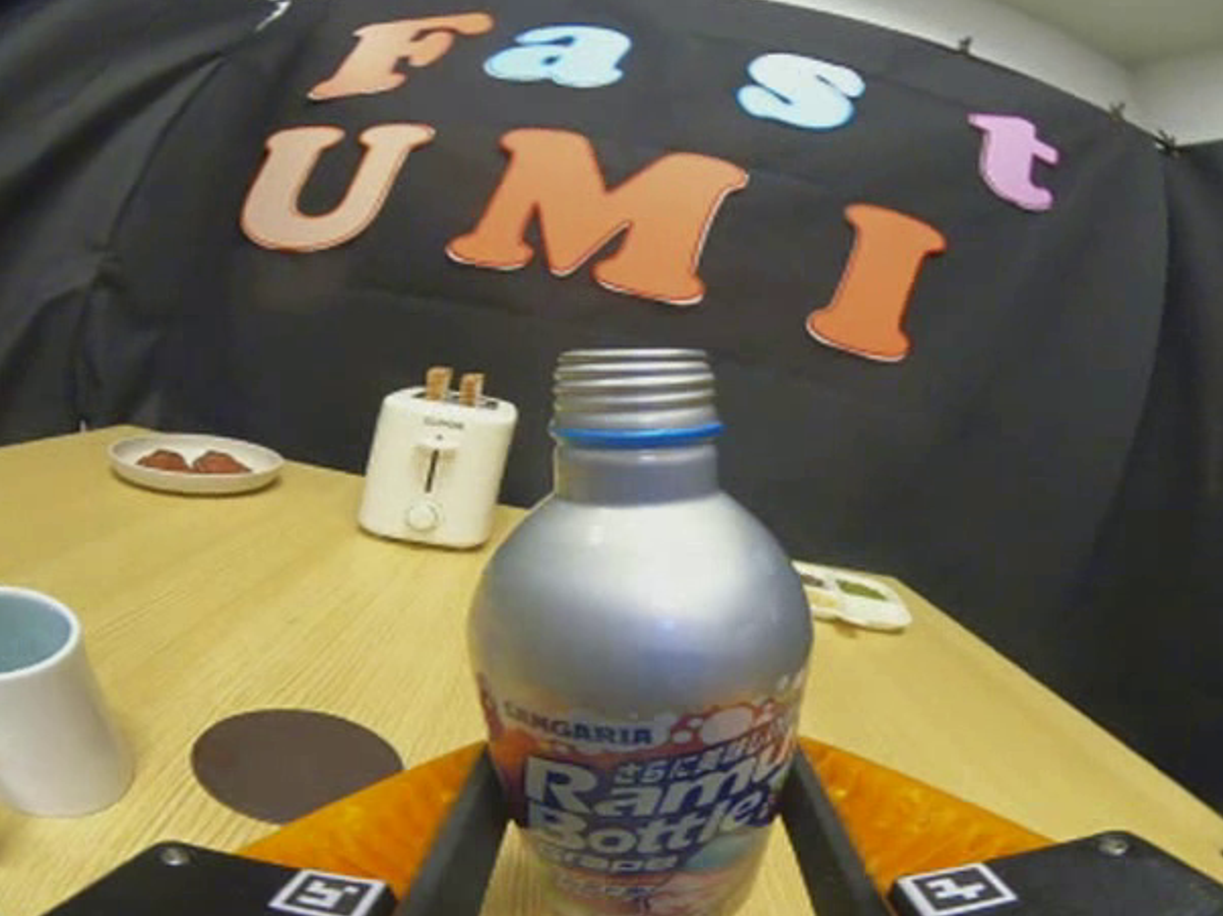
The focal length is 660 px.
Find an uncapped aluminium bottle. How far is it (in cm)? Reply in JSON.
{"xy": [638, 657], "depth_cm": 10.2}
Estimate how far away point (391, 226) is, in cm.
84.9
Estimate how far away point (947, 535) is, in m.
0.894
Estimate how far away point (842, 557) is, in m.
0.914
